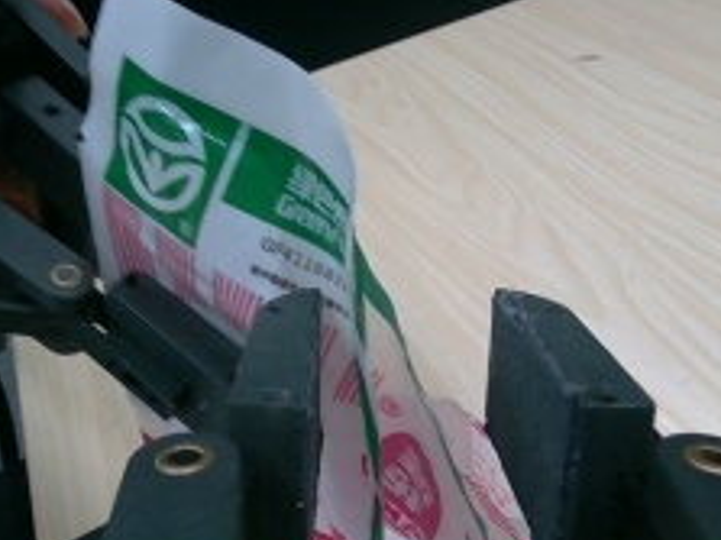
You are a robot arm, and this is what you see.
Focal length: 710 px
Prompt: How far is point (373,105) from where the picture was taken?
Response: 46.2 cm.

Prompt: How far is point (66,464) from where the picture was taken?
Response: 27.9 cm.

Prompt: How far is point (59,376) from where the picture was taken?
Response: 31.8 cm.

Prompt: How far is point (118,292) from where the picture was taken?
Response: 12.2 cm.

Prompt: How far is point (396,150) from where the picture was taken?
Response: 41.8 cm.

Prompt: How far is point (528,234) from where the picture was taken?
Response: 34.2 cm.

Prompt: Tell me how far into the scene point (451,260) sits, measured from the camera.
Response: 33.7 cm.

